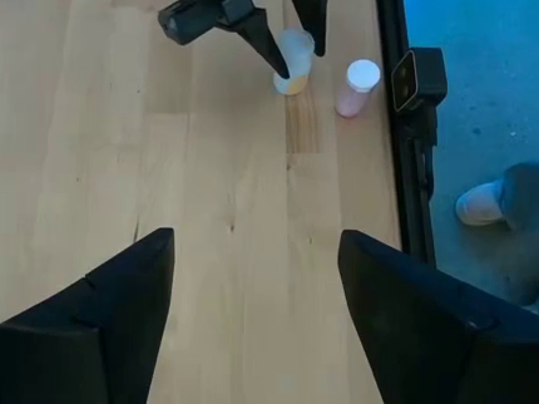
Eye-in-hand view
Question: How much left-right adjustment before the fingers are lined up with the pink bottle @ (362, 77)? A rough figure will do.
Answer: right 0.10 m

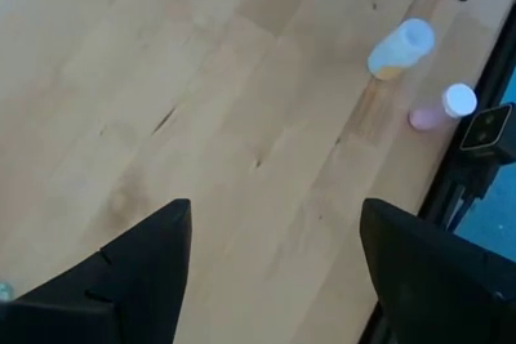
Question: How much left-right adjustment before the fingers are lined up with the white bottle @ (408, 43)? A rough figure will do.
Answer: right 0.13 m

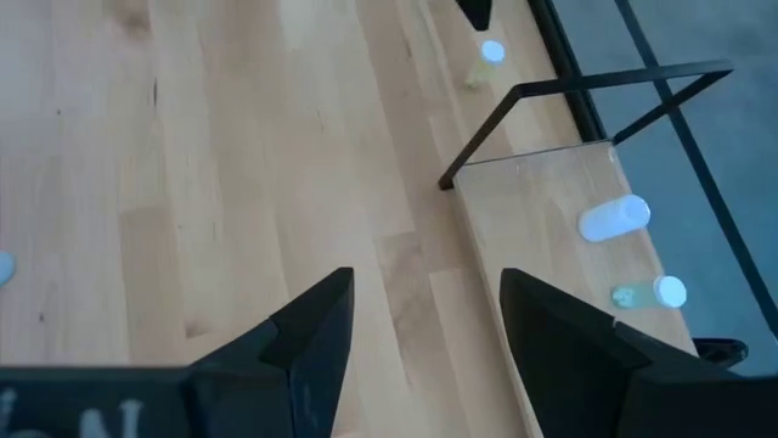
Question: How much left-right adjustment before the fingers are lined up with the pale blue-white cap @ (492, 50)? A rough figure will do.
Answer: right 0.10 m

